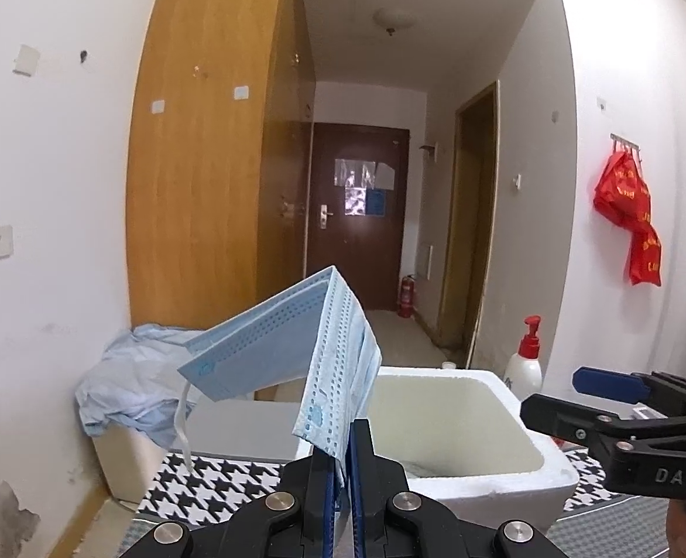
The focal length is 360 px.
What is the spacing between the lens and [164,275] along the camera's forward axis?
1375 millimetres

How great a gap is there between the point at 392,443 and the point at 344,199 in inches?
144.26

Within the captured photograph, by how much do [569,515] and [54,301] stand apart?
1.34 m

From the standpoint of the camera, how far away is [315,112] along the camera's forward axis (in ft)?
12.05

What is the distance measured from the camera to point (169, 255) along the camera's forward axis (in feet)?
4.46

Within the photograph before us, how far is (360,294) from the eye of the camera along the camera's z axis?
4.02 metres

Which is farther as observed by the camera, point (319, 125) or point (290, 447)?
point (319, 125)

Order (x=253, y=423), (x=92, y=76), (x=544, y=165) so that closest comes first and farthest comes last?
(x=253, y=423), (x=92, y=76), (x=544, y=165)

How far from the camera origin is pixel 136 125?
4.104ft

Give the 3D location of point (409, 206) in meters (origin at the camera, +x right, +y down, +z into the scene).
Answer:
(0.722, -0.802, 3.870)

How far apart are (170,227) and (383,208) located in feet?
9.25

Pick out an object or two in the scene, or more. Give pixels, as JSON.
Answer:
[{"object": "light blue face mask", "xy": [292, 351]}]

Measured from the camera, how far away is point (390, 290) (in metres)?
4.02

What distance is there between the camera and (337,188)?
3819 millimetres

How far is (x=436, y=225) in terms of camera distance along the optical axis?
3.21m

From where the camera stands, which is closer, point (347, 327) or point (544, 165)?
point (347, 327)

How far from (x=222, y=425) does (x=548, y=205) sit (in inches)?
63.34

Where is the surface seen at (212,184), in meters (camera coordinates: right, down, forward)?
(-0.503, -0.382, 1.319)
